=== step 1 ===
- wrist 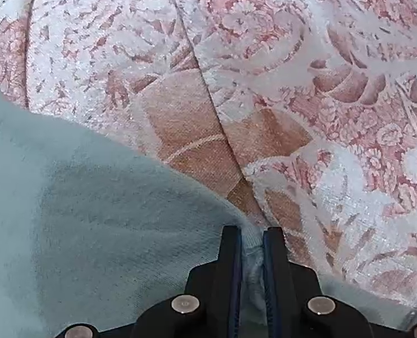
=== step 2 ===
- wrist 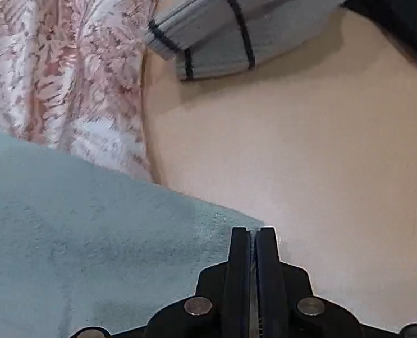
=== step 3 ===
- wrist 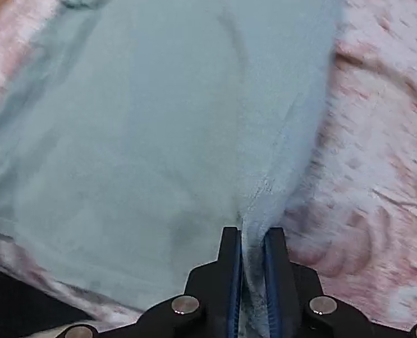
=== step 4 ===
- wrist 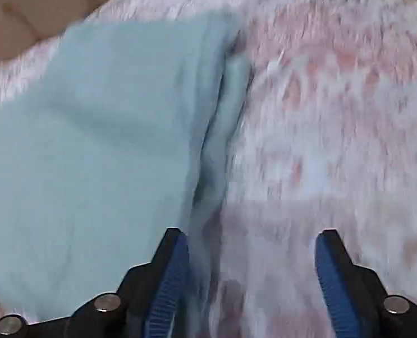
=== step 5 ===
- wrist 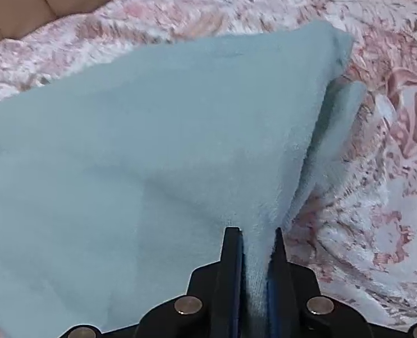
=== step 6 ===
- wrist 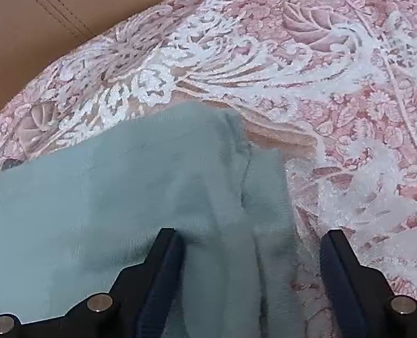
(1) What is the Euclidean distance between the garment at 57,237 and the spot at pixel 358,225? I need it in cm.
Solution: 13.3
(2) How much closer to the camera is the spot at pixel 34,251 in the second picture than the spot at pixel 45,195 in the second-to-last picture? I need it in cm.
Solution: 10.6
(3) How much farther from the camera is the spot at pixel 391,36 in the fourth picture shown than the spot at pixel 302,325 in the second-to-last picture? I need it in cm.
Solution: 12.0
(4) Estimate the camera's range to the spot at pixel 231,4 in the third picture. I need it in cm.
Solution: 21.7
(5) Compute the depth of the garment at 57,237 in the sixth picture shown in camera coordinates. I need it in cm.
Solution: 15.0
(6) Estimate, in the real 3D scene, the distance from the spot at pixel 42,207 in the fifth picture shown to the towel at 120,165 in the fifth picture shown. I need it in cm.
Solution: 7.8
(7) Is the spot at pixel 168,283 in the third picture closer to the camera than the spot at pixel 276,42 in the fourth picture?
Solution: Yes.
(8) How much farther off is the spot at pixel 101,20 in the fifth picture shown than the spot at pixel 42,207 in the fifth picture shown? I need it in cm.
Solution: 15.1
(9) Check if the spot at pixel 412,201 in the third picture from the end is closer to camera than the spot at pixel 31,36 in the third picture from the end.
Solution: Yes.
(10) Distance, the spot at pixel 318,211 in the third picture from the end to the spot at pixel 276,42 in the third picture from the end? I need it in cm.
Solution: 13.5
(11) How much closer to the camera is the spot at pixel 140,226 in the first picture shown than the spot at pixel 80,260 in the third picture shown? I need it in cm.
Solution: 11.0
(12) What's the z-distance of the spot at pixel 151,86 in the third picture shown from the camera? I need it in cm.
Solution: 23.6
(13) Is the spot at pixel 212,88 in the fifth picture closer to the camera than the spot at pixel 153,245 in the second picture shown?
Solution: No.
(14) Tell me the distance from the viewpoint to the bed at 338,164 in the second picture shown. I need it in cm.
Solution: 15.8
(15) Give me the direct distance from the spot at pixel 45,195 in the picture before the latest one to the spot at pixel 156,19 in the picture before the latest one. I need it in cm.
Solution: 20.1
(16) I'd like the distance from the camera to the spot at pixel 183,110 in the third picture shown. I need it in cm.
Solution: 21.1
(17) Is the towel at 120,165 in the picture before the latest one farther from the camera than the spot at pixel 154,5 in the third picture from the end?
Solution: No.
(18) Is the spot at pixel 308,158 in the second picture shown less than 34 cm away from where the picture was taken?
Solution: Yes.
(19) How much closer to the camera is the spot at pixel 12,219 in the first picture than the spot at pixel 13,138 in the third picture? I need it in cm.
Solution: 21.6
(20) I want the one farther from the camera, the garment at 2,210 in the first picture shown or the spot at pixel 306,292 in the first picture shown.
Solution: garment at 2,210 in the first picture shown
